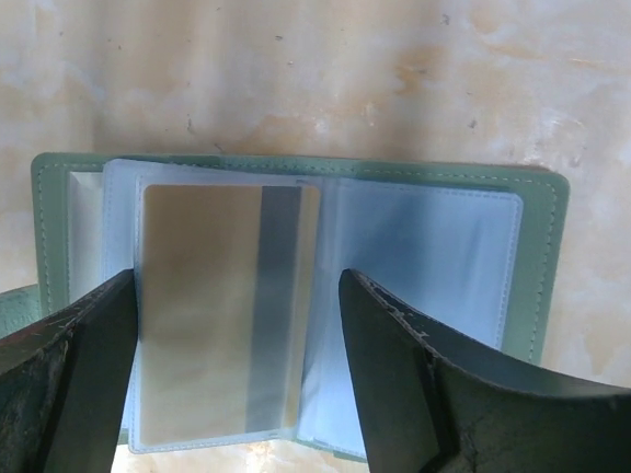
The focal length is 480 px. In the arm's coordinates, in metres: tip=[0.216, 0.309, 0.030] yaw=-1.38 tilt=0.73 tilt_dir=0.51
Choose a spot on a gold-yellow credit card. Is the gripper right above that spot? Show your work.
Gold-yellow credit card: at (211, 309)
Going straight down, the gripper lands at: (240, 278)
Error right in the picture ≈ -0.005 m
Error up in the picture ≈ -0.007 m
Picture right, in the arm's axes = (cos(yaw), sin(yaw)) = (cos(-1.38), sin(-1.38)) = (0.190, -0.982)
Picture up, in the arm's axes = (-sin(yaw), cos(yaw)) = (0.982, 0.190)
Move = error right × picture right + error up × picture up = -0.005 × (0.190, -0.982) + (-0.007) × (0.982, 0.190) = (-0.008, 0.004) m
Goal = tip + move = (0.216, 0.309) + (-0.008, 0.004) = (0.208, 0.313) m
Length of the move = √((-0.008)² + 0.004²) = 0.009 m
Lined up (within 0.02 m)? 0.009 < 0.02, so yes
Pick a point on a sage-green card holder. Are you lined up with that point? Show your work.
Sage-green card holder: at (549, 276)
Going straight down, the gripper lands at: (240, 278)
Error right in the picture ≈ 0.091 m
Error up in the picture ≈ 0.004 m
Picture right, in the arm's axes = (cos(yaw), sin(yaw)) = (cos(-1.38), sin(-1.38)) = (0.190, -0.982)
Picture up, in the arm's axes = (-sin(yaw), cos(yaw)) = (0.982, 0.190)
Move = error right × picture right + error up × picture up = 0.091 × (0.190, -0.982) + 0.004 × (0.982, 0.190) = (0.021, -0.089) m
Goal = tip + move = (0.216, 0.309) + (0.021, -0.089) = (0.237, 0.220) m
Length of the move = √(0.021² + (-0.089)²) = 0.091 m
Lined up (within 0.02 m)? 0.091 ≥ 0.02, so no
